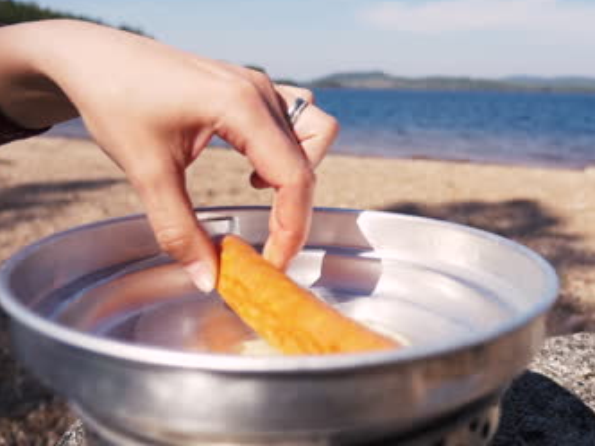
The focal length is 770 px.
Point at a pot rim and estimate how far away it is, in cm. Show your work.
Position in the image: (267, 362)
Opposite edges: (9, 314), (552, 303)
Size in the image = √((552 − 9)² + (314 − 303)²) = 543 px
Physical size ≈ 19.2 cm
Distance from the camera = focal length × physical size ÷ size in the image = 770 × 19.2 ÷ 543 = 27.2 cm
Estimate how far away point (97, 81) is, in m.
0.362
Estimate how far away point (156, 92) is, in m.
0.354
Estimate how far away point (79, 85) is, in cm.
37.2
